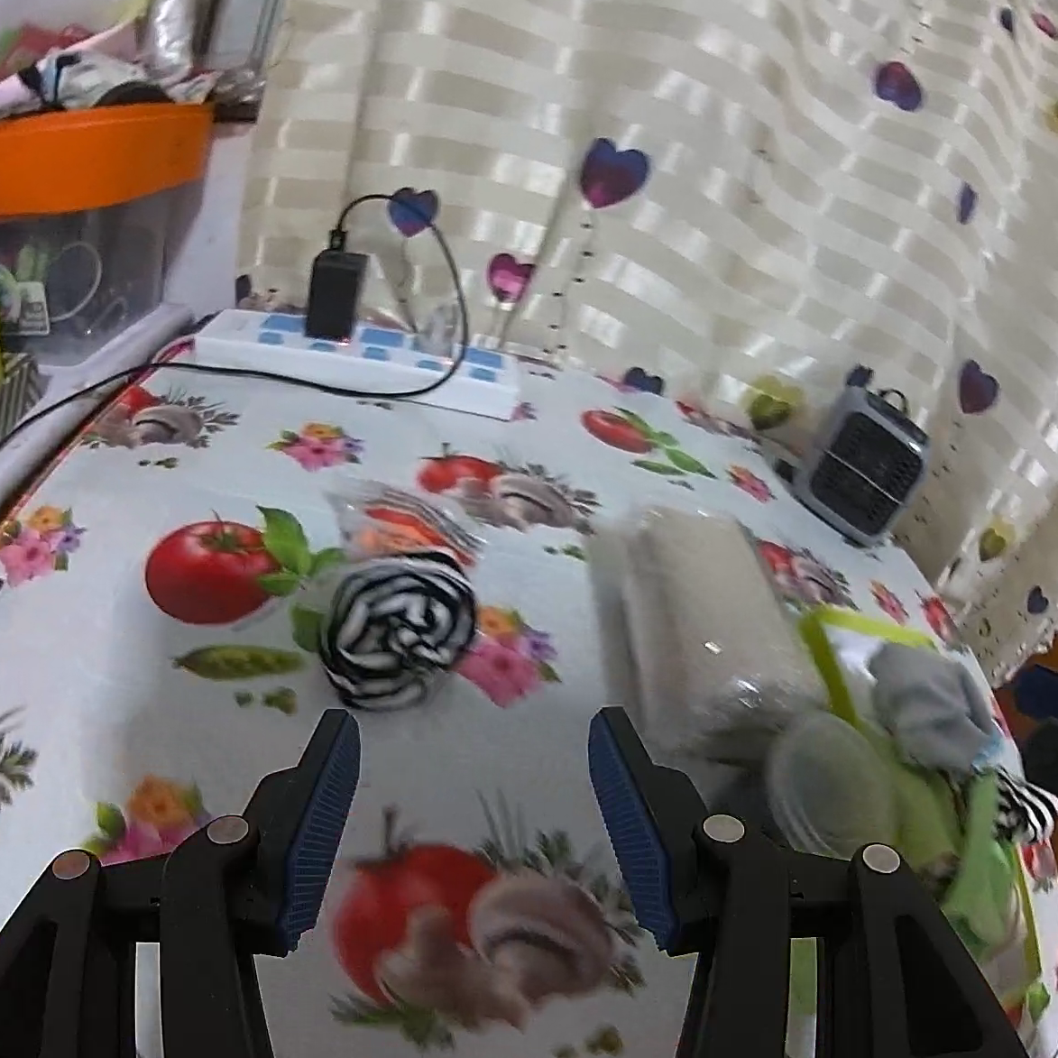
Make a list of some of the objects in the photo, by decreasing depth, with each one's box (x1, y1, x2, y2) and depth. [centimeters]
gray portable fan: [793, 367, 929, 545]; 41.2 cm
white power strip: [195, 309, 521, 420]; 40.0 cm
black power adapter: [304, 229, 368, 342]; 35.5 cm
clear plastic packaged bag: [621, 508, 827, 762]; 20.5 cm
clear plastic container: [765, 712, 897, 860]; 16.7 cm

